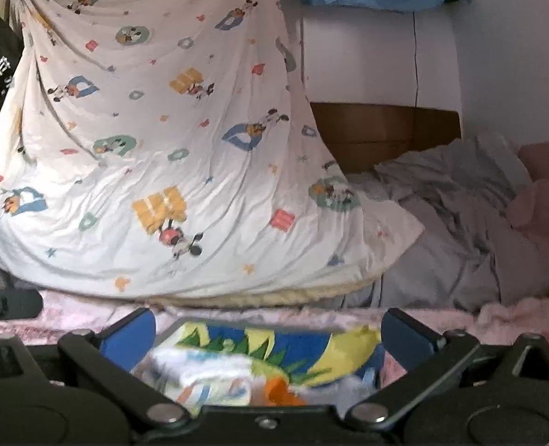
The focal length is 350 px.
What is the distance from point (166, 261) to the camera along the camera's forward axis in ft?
2.114

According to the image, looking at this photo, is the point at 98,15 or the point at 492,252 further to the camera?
the point at 98,15

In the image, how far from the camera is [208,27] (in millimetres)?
1123

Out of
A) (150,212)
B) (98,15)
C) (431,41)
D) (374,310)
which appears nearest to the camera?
(374,310)

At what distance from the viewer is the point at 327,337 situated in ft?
1.841

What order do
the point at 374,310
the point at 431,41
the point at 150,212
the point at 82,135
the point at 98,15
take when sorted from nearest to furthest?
the point at 374,310, the point at 150,212, the point at 82,135, the point at 98,15, the point at 431,41

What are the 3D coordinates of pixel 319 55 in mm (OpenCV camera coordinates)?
(188, -707, 1328)

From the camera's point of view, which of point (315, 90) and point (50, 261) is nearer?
point (50, 261)

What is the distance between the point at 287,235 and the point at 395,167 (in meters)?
0.605

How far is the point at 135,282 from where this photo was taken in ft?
2.077

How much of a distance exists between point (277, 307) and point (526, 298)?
54.3cm

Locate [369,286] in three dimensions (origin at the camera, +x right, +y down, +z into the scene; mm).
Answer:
(176, 116, 618)

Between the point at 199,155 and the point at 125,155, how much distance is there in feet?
0.713

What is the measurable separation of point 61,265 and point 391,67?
140.3cm

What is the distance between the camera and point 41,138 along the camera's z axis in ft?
2.668

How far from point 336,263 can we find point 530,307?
44.4 centimetres

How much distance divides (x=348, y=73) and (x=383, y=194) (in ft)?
2.616

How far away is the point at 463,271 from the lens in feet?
1.986

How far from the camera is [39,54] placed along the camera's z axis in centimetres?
88.5

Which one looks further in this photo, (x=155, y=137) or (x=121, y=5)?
(x=121, y=5)

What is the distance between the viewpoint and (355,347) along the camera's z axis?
1.719ft

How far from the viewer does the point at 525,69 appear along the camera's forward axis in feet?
2.838

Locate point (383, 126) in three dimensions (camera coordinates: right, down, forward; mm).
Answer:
(441, -394, 1318)
